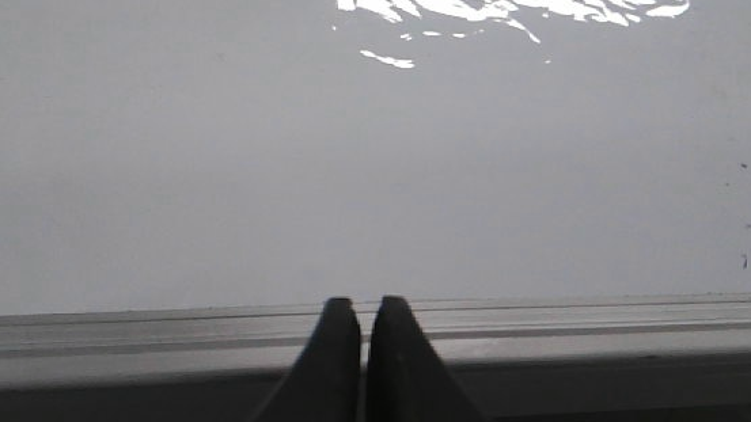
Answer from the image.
<question>Along the line the hand is pointing, how far ahead of the fingertips does the whiteboard seen at (207, 128) lie in meters?</question>
<answer>0.093 metres</answer>
<question>how much up/down does the arm need to go, in the tool frame, to face the whiteboard seen at (207, 128) straight on
In meters, please.</question>
<answer>Up: 0.010 metres</answer>
<question>Sideways, where's the whiteboard seen at (207, 128) compared to the fingertips in meters?</question>
<answer>Left: 0.046 metres</answer>
